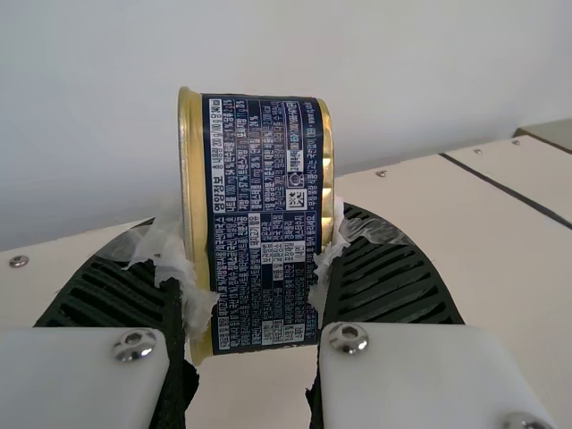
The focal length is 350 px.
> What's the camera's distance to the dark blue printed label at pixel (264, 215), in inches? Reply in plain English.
Seen from the camera, the dark blue printed label at pixel (264, 215) lies at a depth of 4.2 in.
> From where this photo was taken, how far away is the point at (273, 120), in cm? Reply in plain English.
The distance between the lens and the point at (273, 120) is 10.4 cm.
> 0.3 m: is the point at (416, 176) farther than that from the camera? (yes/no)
Yes.
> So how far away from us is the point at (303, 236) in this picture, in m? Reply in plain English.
From the viewpoint of this photo, the point at (303, 236) is 0.109 m away.
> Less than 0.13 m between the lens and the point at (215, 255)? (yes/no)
Yes.
